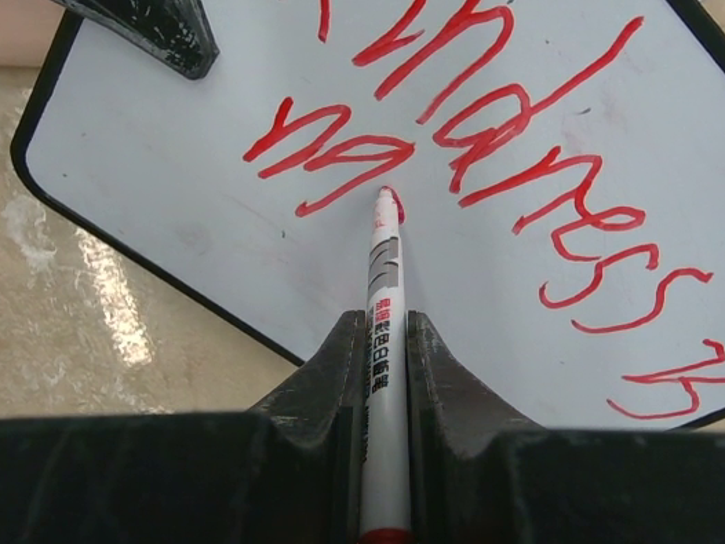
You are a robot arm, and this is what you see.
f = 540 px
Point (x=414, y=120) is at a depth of 6.8 in.
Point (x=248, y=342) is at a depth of 10.9 in.
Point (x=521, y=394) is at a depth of 9.7 in.
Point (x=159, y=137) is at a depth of 7.6 in.
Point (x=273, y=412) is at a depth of 3.2 in.
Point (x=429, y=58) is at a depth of 6.3 in.
